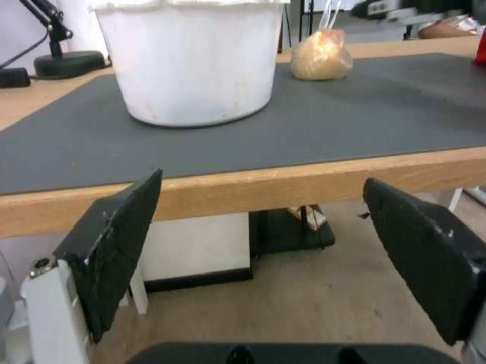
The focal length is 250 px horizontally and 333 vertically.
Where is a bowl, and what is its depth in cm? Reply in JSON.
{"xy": [192, 60], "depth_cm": 24.6}
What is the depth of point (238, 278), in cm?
115.8
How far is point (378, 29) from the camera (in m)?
2.859
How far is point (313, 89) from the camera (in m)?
0.392
